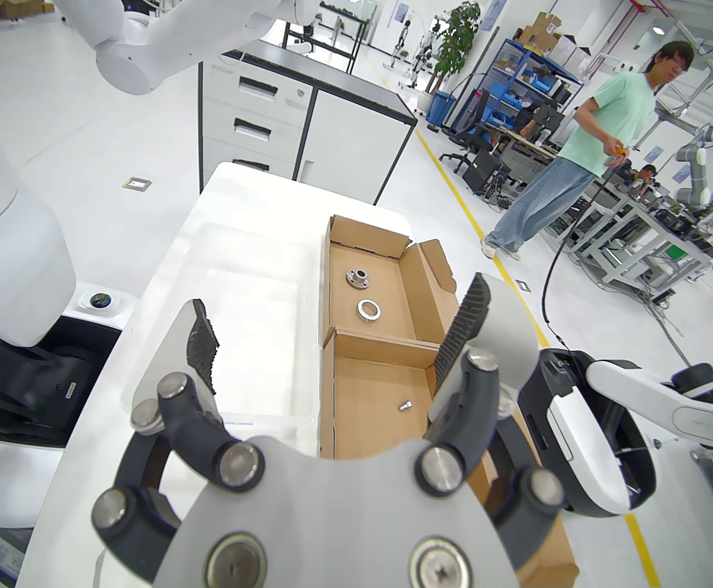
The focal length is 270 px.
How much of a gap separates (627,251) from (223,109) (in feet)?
14.421

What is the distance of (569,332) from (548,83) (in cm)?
427.8

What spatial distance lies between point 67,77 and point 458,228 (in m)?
4.038

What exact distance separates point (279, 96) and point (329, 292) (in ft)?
2.592

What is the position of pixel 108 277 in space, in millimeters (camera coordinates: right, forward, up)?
(-1076, 1208, 30)

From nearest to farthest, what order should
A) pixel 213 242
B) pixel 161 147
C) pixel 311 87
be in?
pixel 213 242 → pixel 311 87 → pixel 161 147

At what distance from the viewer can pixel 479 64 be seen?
13.563 feet

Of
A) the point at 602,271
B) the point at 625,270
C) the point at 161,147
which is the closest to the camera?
the point at 161,147

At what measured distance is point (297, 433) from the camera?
1.202 feet

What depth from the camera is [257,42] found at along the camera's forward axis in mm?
996

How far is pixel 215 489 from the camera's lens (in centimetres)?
5.5

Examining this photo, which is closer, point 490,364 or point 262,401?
point 490,364

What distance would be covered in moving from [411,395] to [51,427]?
734 millimetres

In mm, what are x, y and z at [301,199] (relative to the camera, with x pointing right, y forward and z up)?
(-119, 747, 233)

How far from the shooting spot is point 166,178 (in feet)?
5.889

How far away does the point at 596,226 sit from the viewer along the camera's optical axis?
3167 mm

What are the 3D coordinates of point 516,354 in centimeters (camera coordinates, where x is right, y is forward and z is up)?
(5.4, 8.1, -2.2)

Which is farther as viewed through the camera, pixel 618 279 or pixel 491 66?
pixel 491 66

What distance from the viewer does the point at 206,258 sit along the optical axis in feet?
1.660

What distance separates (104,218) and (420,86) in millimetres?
6095

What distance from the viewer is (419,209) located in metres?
2.669

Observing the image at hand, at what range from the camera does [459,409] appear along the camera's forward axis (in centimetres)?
7.0

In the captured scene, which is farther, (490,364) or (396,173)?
(396,173)
